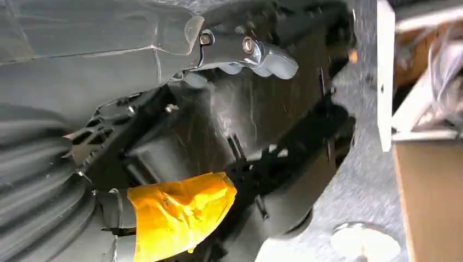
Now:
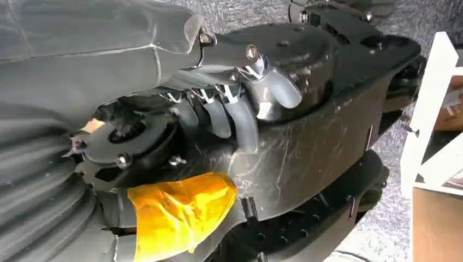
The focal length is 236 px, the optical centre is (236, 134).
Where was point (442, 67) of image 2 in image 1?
[386, 28]
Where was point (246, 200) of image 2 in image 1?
[231, 138]
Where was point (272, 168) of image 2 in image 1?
[244, 105]
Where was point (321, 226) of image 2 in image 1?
[304, 167]
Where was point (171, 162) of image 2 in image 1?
[166, 109]
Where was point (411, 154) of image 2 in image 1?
[383, 110]
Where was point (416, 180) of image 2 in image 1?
[392, 133]
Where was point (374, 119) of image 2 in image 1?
[321, 62]
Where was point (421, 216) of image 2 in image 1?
[406, 166]
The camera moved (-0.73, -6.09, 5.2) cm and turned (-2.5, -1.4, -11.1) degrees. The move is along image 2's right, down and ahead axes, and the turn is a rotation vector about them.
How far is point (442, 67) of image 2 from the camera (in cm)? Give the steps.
Same point in image 1: (386, 28)
Lens distortion: small
Without the rotation = (386, 28) rotated by (2.5, 1.4, 11.1) degrees = (416, 46)
Shift in x = 416 - 442 = -26 px
Pixels from centre = 416 - 236 = 180 px
Depth = (focal length × move right - pixels from centre × move ahead) / shift = (236 × (-0.73) - 180 × 5.2) / (-26) = (-172.28 - 936) / (-26) = -1108.28 / (-26) = 42.6 cm
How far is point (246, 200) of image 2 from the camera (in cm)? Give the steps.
Same point in image 1: (231, 138)
Lens distortion: small
Without the rotation = (231, 138) rotated by (2.5, 1.4, 11.1) degrees = (237, 127)
Shift in y = 127 - 200 = -73 px
Pixels from centre = 127 - 134 = -7 px
Depth = (focal length × move down - pixels from centre × move ahead) / shift = (236 × (-6.09) - (-7) × 5.2) / (-73) = (-1437.24 - (-36.4)) / (-73) = -1400.84 / (-73) = 19.2 cm
